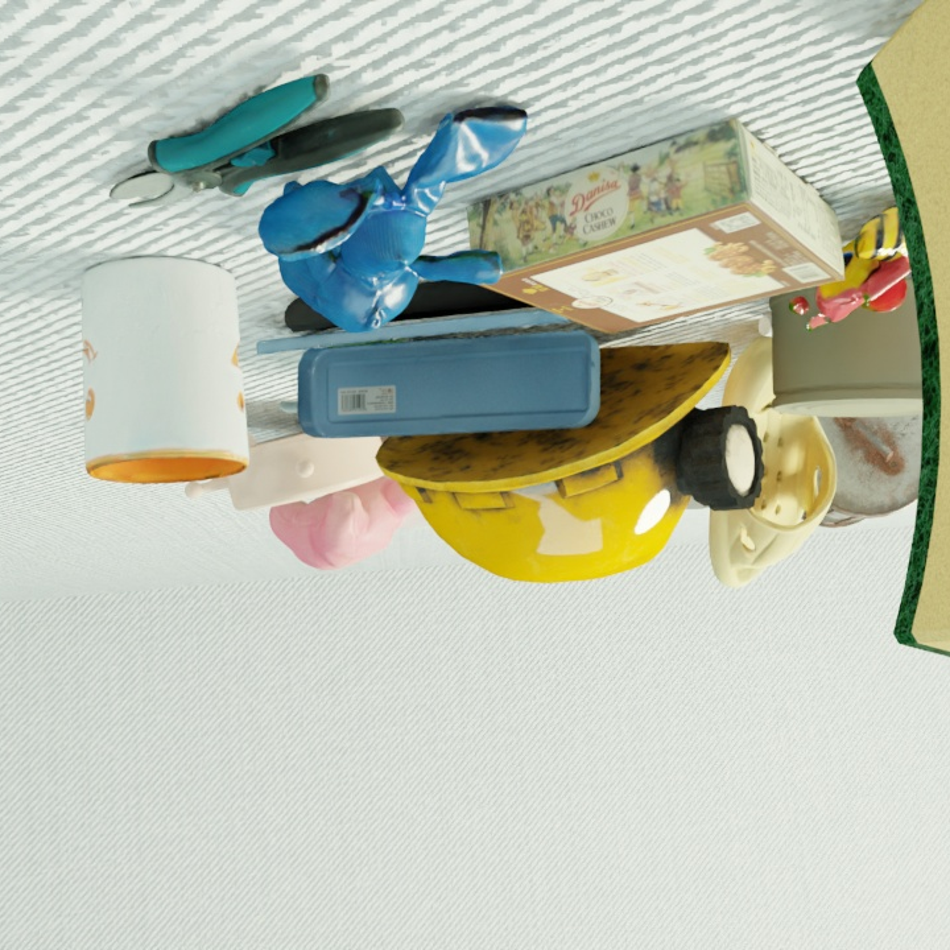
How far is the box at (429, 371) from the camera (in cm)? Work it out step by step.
Edge pixels: (297, 382), (600, 371)
True span across the view ≈ 18.3 cm
Span in the image = √((600 - 297)² + (382 - 371)²) = 303 px
Focal length ≈ 1210 px
Depth = focal length · true span / span in the image = 1210 · 18.3 / 303 = 73.1 cm
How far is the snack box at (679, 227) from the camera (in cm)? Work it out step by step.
Edge pixels: (488, 286), (825, 203)
True span across the view ≈ 17.4 cm
Span in the image = √((825 - 488)² + (286 - 203)²) = 347 px
Depth = focal length · true span / span in the image = 1210 · 17.4 / 347 = 60.7 cm
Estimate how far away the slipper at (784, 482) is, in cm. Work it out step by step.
Edge pixels: (765, 338), (737, 588)
True span across the view ≈ 19.6 cm
Span in the image = √((765 - 737)² + (588 - 338)²) = 252 px
Depth = focal length · true span / span in the image = 1210 · 19.6 / 252 = 94.1 cm
